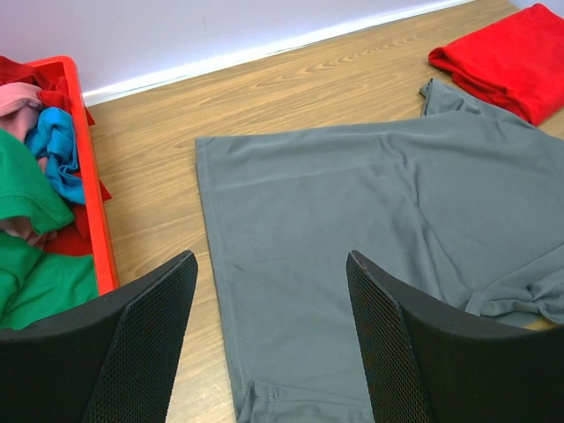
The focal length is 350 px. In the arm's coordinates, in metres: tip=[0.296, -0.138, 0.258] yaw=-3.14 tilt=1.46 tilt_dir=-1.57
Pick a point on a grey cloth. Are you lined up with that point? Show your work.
Grey cloth: pixel (449, 196)
Going straight down, the gripper lands at: (275, 363)
Gap right in the picture ≈ 0.231 m
Gap up in the picture ≈ 0.210 m
Picture right, in the arm's axes = (cos(yaw), sin(yaw)) = (cos(-3.14), sin(-3.14)) = (-1.000, -0.002)
Picture up, in the arm's axes = (-sin(yaw), cos(yaw)) = (0.002, -1.000)
Move = gap right · picture right + gap up · picture up = 0.231 · (-1.000, -0.002) + 0.210 · (0.002, -1.000) = (-0.231, -0.210) m
Goal = tip + move = (0.296, -0.138) + (-0.231, -0.210) = (0.065, -0.348) m
Length of the move = √((-0.231)² + (-0.210)²) = 0.312 m
Lined up (within 0.02 m)? 0.312 ≥ 0.02, so no
